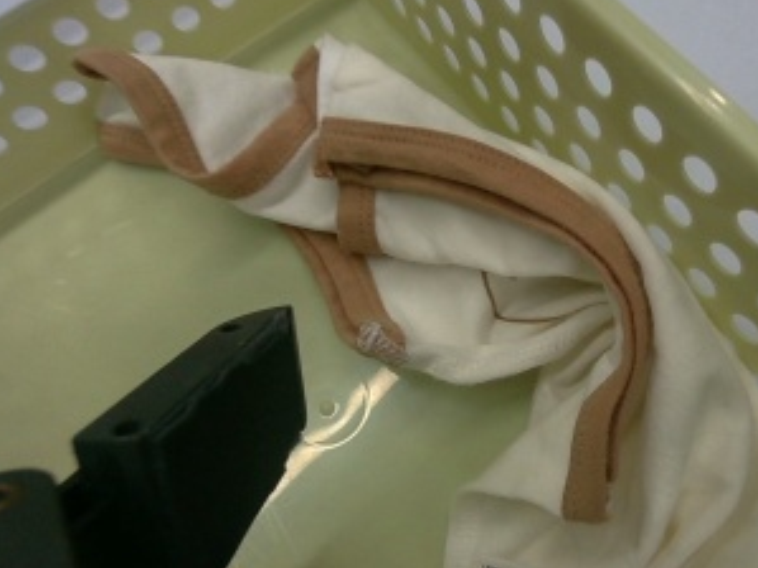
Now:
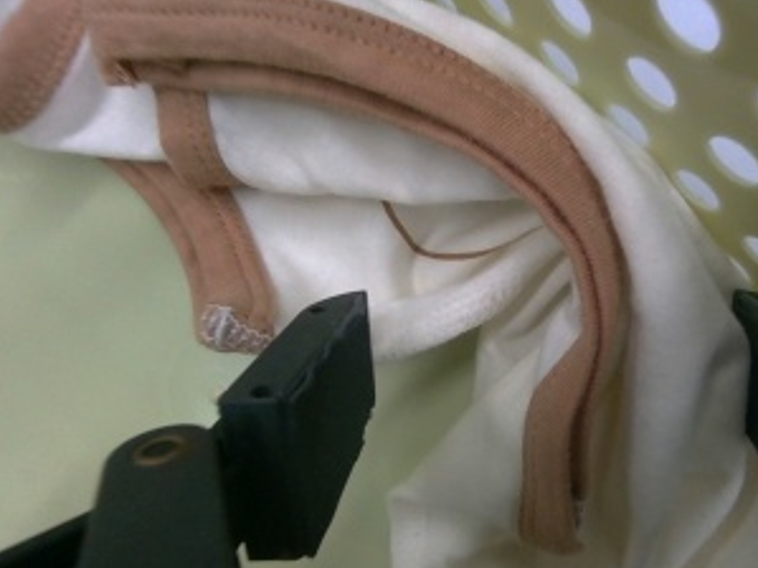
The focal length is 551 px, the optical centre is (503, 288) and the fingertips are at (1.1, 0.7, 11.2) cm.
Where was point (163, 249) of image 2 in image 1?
[311, 291]
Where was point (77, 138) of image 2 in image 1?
[274, 208]
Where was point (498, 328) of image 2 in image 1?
[553, 374]
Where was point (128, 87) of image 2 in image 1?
[326, 179]
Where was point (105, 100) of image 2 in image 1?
[299, 187]
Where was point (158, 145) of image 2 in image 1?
[332, 220]
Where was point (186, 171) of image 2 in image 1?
[347, 239]
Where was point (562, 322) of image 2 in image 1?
[604, 363]
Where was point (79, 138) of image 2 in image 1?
[275, 209]
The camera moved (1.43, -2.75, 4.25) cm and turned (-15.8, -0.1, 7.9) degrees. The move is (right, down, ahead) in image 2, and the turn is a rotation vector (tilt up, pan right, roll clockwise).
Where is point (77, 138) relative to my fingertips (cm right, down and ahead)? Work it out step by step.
In image 1: (274, 208)
Lens distortion: small
Without the rotation = (274, 208) rotated by (15.8, 0.1, -7.9) degrees = (238, 79)
Parallax in x = 238 - 77 = 161 px
Pixels from centre = 238 - 503 = -265 px
Depth = (focal length × move right - pixels from centre × move ahead) / parallax = (551 × 1.43 - (-265) × 4.25) / 161 = (787.93 - (-1126.25)) / 161 = 1914.18 / 161 = 11.9 cm
Right of the camera = (x - centre x) × depth / focal length = (77 - 503) × 11.9 / 551 = -9.2 cm
Down from the camera = (y - centre y) × depth / focal length = (138 - 288) × 11.9 / 551 = -3.2 cm
From the fingertips = (right, down, depth) - fingertips = (-9.2, -3.2, 11.9) - (1.1, 0.7, 11.2) = (-10.3, -3.9, 0.7) cm
Would closing now pinch that exact spot? no
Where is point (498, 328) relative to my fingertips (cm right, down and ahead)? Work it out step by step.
In image 1: (553, 374)
Lens distortion: small
Without the rotation = (553, 374) rotated by (15.8, 0.1, -7.9) degrees = (555, 214)
Parallax in y = 214 - 328 = -114 px
Pixels from centre = 214 - 288 = -74 px
Depth = (focal length × move down - pixels from centre × move ahead) / parallax = (551 × (-2.75) - (-74) × 4.25) / (-114) = (-1515.25 - (-314.5)) / (-114) = -1200.75 / (-114) = 10.5 cm
Right of the camera = (x - centre x) × depth / focal length = (498 - 503) × 10.5 / 551 = -0.1 cm
Down from the camera = (y - centre y) × depth / focal length = (328 - 288) × 10.5 / 551 = 0.8 cm
From the fingertips = (right, down, depth) - fingertips = (-0.1, 0.8, 10.5) - (1.1, 0.7, 11.2) = (-1.2, 0.1, -0.7) cm
Would closing now pinch that exact spot? yes
